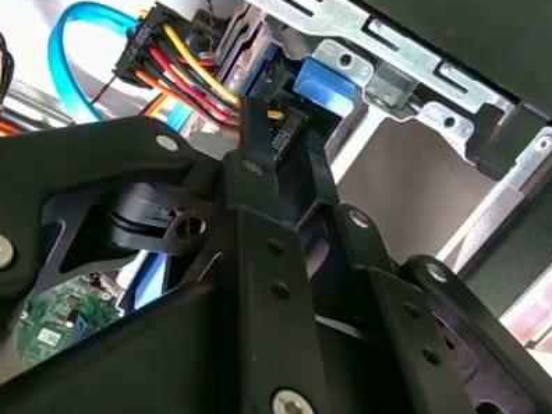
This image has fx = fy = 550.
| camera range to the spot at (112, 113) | 31.2 cm |
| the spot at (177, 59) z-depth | 15.4 cm |
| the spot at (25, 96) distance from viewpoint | 30.2 cm |
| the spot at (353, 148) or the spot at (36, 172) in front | the spot at (36, 172) |
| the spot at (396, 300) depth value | 9.8 cm |
